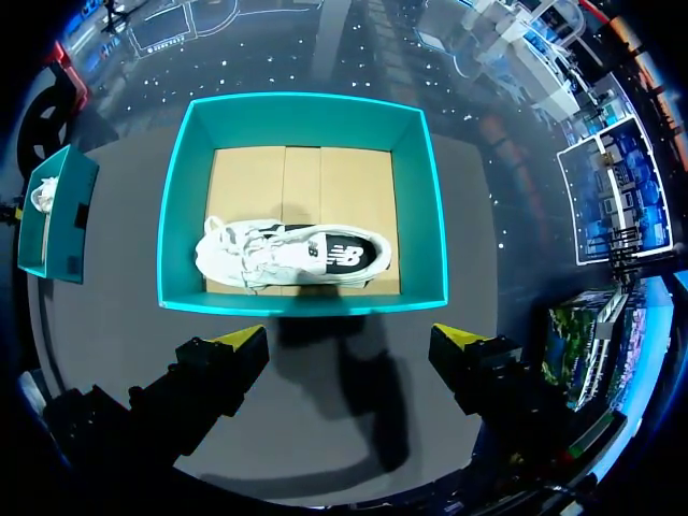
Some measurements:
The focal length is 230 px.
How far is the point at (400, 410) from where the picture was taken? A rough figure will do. 38cm
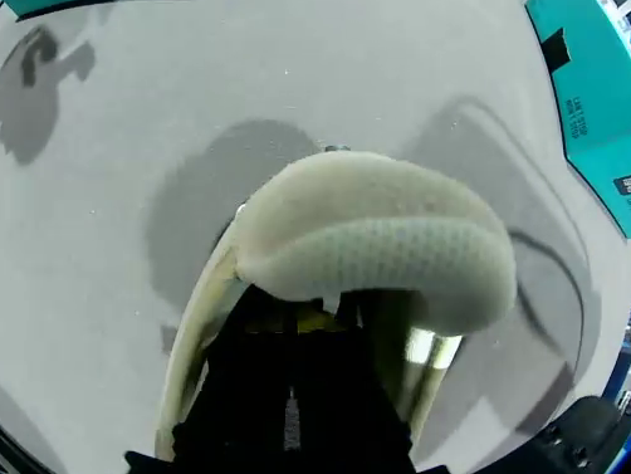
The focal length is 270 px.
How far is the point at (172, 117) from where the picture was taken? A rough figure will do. 13cm
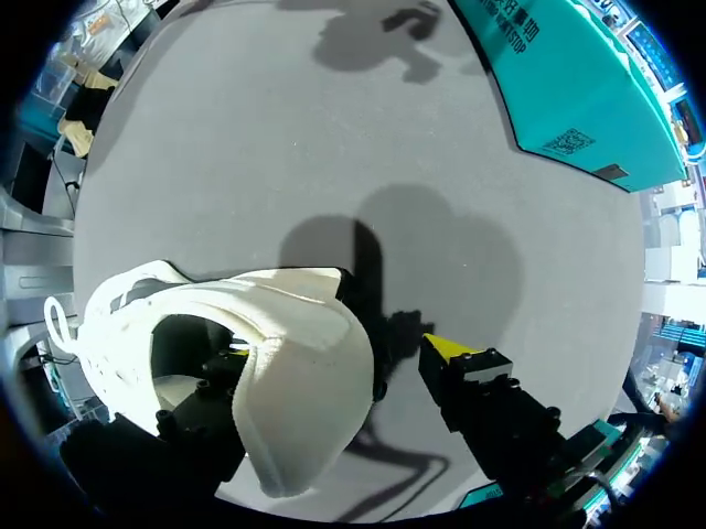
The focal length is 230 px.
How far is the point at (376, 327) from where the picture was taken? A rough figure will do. 16cm
